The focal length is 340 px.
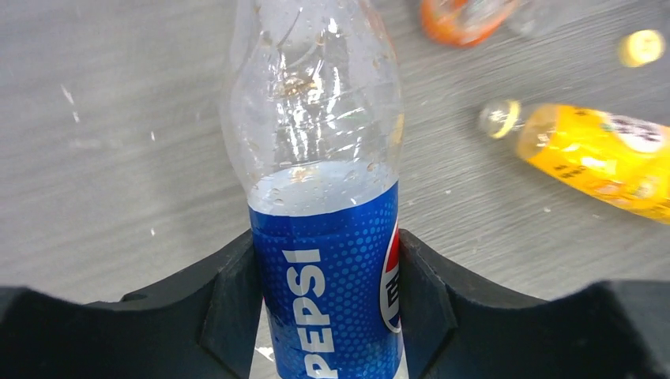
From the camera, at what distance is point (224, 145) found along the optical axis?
0.870 ft

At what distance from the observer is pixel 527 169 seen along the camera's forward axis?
0.299m

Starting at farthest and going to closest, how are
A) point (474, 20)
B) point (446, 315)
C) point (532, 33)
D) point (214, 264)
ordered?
1. point (532, 33)
2. point (474, 20)
3. point (214, 264)
4. point (446, 315)

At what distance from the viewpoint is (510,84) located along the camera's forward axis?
0.978ft

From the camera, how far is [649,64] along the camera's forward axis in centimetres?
31.7

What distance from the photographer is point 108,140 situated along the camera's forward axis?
254mm

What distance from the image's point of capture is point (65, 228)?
9.82 inches

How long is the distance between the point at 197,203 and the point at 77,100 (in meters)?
0.116

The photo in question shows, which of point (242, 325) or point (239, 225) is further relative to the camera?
point (239, 225)

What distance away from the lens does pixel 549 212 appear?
30.1 cm

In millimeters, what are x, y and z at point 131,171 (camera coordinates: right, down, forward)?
(-154, -14, 256)

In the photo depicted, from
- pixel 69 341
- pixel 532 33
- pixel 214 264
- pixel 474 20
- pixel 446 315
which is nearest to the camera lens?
pixel 69 341

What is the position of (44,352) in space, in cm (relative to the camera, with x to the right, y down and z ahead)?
(-3.2, 1.8, 3.8)

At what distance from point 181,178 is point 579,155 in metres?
0.300

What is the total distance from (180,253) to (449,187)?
8.80 inches

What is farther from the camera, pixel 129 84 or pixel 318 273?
pixel 129 84

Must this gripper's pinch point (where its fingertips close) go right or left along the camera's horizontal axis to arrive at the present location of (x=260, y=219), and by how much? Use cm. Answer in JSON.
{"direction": "left", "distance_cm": 2.0}

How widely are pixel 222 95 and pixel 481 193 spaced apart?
229 millimetres

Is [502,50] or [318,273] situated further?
[502,50]

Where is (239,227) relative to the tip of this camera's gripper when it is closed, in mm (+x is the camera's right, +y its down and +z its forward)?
(-72, 11, 117)

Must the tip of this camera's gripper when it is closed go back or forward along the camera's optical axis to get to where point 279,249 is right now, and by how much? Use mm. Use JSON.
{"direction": "back", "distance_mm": 45}

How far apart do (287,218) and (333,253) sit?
1.7 cm

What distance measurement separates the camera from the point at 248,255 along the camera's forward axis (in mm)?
110

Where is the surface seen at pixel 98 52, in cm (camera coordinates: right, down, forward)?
(-17.8, -10.4, 25.4)

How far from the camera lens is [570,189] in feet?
0.999

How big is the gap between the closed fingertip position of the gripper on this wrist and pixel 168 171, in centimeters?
16.9

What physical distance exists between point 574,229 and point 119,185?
383 mm
